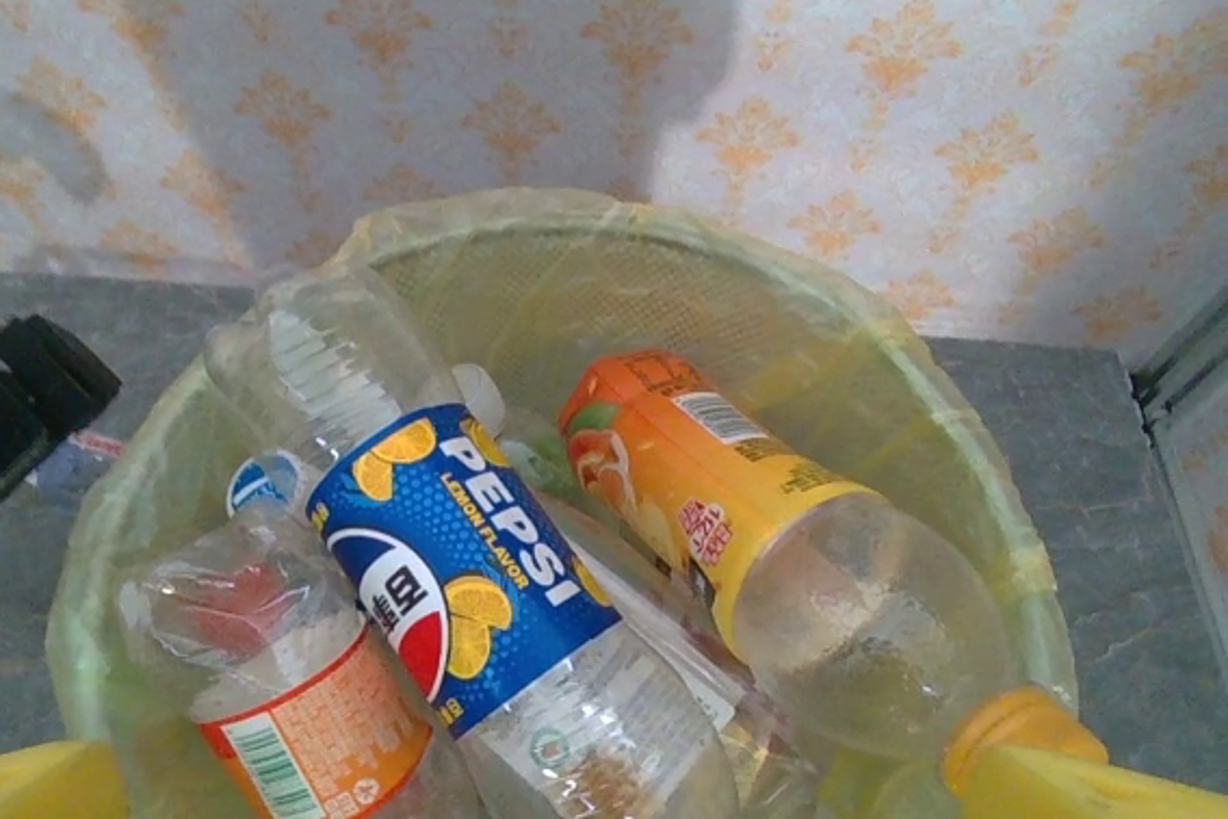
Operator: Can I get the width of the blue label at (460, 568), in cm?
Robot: About 8 cm
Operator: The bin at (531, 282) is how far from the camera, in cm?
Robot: About 31 cm
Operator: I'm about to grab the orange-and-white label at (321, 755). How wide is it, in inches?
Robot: About 2 in
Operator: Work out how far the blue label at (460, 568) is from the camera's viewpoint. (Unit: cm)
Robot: About 22 cm
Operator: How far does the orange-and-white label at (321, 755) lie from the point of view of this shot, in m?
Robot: About 0.22 m
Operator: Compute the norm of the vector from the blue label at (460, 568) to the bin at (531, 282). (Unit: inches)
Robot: About 5 in
